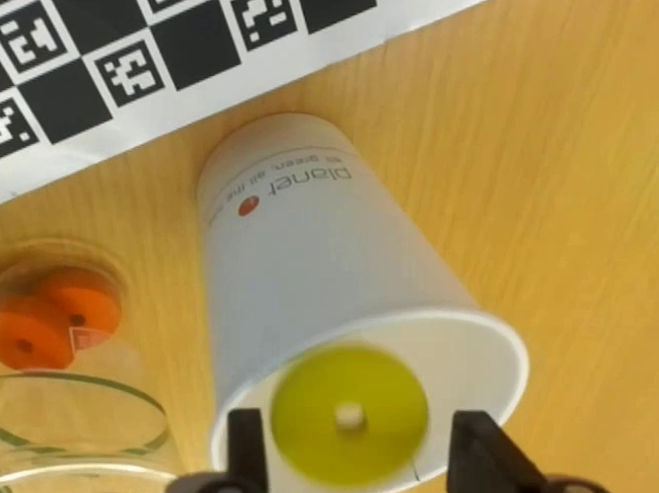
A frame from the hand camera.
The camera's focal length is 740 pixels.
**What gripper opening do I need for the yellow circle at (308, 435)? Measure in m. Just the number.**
0.039

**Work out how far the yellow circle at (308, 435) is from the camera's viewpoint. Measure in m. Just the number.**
0.185

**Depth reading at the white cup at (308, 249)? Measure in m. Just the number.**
0.192

